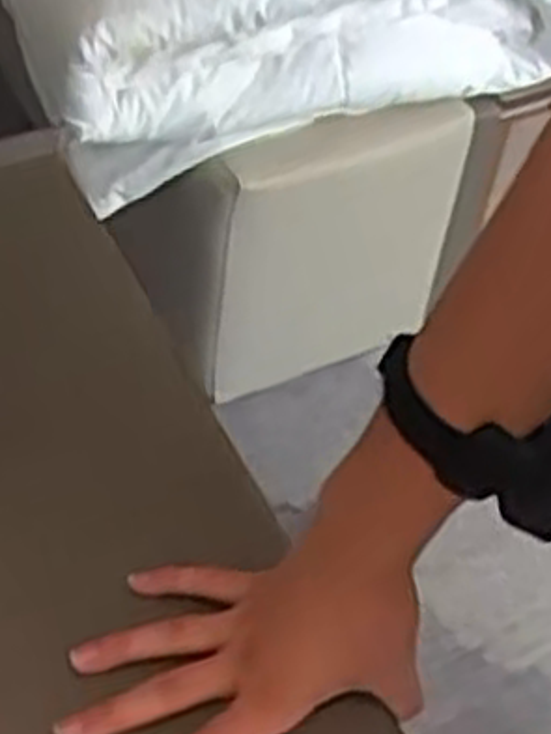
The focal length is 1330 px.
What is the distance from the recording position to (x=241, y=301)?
157.0 centimetres

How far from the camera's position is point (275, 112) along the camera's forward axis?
141.0 cm

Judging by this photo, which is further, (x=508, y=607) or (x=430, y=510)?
(x=508, y=607)

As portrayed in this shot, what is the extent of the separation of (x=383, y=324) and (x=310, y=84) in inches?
16.53

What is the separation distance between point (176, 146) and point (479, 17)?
353 mm

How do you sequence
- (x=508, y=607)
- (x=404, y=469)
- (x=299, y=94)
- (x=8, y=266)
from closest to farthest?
(x=404, y=469) → (x=8, y=266) → (x=299, y=94) → (x=508, y=607)

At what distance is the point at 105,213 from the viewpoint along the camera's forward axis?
1.505 m

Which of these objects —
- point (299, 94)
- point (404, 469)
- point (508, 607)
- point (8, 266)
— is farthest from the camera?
point (508, 607)

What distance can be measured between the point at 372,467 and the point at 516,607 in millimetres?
1068

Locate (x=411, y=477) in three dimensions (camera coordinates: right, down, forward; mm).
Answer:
(58, 47, 575)

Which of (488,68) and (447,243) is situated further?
(447,243)

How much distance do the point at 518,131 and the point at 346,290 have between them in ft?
0.923

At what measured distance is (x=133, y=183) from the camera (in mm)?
1478

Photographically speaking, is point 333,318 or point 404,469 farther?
point 333,318

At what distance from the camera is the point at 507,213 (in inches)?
18.87

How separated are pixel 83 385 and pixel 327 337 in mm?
754

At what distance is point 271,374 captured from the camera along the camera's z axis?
1699 millimetres

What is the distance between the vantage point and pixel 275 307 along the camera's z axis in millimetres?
1606

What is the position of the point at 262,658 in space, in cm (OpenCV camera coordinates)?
(-0.6, 13.6, 63.0)

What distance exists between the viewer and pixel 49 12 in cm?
130.7

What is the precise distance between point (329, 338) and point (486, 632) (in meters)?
0.407

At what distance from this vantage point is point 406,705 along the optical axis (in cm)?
66.6

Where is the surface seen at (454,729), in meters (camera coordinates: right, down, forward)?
(0.198, 0.399, 1.494)
